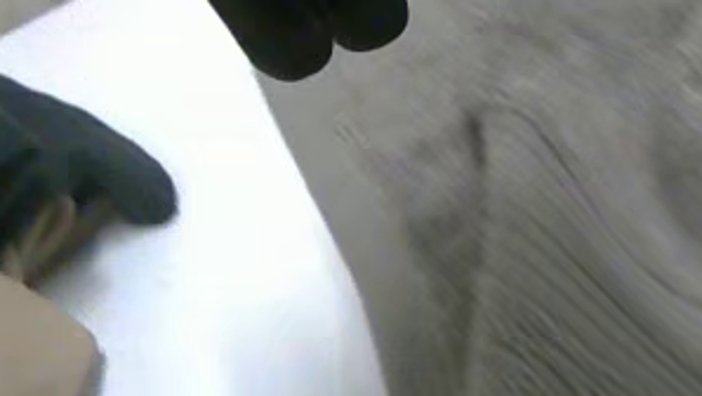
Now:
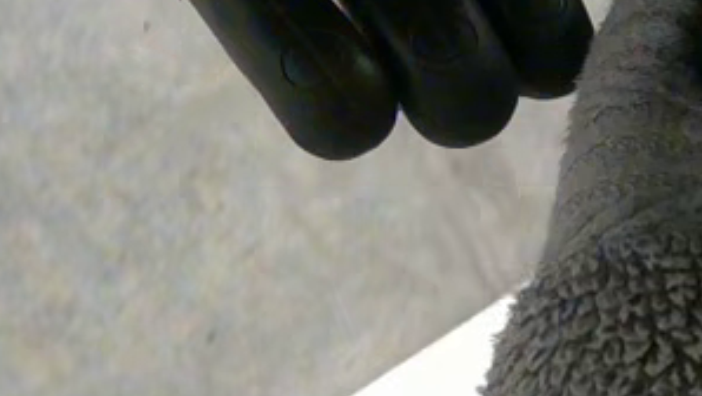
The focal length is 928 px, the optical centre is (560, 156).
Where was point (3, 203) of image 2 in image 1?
out of view
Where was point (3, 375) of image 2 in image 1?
out of view
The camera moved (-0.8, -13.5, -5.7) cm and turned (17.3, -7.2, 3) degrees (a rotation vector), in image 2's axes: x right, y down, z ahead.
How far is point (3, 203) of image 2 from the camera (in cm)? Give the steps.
In image 1: out of view, so can't triangulate
Depth ≈ 62.3 cm
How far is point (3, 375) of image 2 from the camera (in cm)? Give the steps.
In image 1: out of view, so can't triangulate
Depth ≈ 64.0 cm
